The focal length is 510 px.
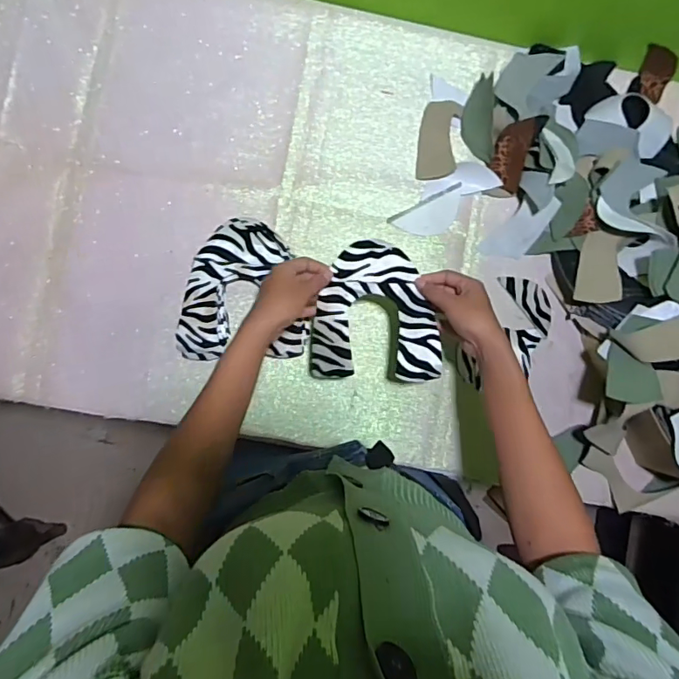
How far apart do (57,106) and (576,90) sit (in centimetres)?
70.2

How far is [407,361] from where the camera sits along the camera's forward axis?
59.6 centimetres

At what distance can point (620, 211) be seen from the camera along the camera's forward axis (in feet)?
2.19

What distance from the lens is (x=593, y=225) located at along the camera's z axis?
66.8 cm

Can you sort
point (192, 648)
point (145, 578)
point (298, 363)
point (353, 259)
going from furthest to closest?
1. point (298, 363)
2. point (353, 259)
3. point (145, 578)
4. point (192, 648)

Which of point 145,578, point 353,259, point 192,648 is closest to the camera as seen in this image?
point 192,648

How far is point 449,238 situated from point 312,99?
270mm

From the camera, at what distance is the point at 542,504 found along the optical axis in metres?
0.46

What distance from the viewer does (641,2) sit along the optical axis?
2.068 ft

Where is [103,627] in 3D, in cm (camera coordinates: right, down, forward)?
(-12.4, 15.1, 26.5)

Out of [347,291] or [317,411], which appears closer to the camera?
[347,291]

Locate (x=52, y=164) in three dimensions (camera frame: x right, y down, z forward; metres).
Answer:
(-0.378, -0.230, 0.665)

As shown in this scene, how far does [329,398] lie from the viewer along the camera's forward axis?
68.3cm

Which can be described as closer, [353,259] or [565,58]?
[353,259]

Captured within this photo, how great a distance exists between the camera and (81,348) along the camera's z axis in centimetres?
66.4

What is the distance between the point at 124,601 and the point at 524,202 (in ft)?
2.11

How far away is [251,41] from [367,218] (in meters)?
0.29

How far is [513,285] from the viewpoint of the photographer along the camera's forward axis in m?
0.70

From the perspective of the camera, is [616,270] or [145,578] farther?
[616,270]

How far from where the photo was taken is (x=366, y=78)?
0.70m

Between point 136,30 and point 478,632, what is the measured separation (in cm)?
79.0

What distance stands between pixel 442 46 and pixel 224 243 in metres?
0.41

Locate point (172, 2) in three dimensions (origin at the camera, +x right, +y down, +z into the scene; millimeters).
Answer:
(-227, -459, 687)
